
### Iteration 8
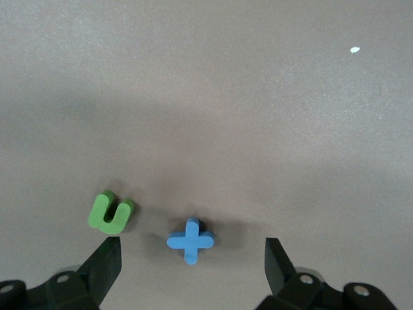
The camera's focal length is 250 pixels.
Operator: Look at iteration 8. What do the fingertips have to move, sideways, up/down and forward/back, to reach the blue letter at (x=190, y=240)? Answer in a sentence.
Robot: Move the gripper 0.001 meters to the left, 0.010 meters up and 0.004 meters back.

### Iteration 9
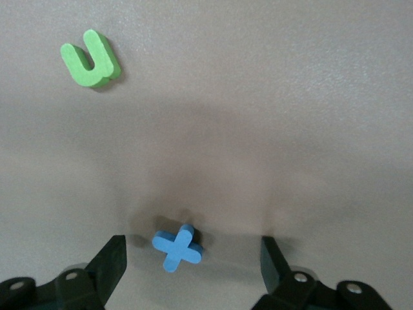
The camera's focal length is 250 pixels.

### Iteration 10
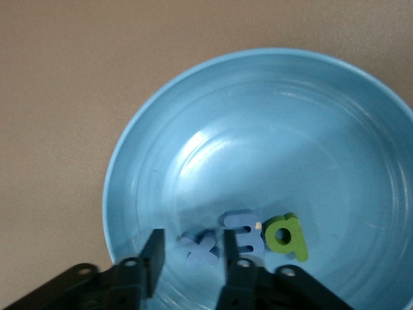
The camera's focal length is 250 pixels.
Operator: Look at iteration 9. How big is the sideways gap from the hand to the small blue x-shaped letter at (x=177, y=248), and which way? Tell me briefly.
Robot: Should be 0.007 meters to the left.

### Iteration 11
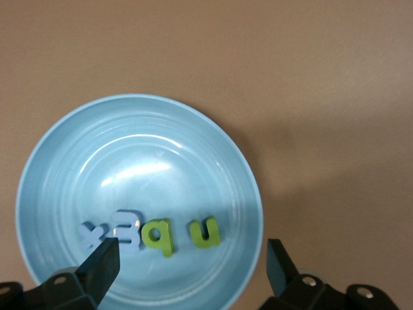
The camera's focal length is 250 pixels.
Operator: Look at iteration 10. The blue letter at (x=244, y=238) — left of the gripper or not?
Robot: No.
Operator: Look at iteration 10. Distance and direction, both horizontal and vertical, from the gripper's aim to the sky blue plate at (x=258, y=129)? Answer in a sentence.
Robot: Slide 0.043 meters to the right and 0.080 meters up.
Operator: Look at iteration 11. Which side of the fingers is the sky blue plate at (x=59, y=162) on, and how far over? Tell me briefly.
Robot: Approximately 0.118 meters to the left.
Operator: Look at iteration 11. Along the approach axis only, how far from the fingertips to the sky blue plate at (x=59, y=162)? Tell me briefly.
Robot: 0.054 meters from the fingertips.
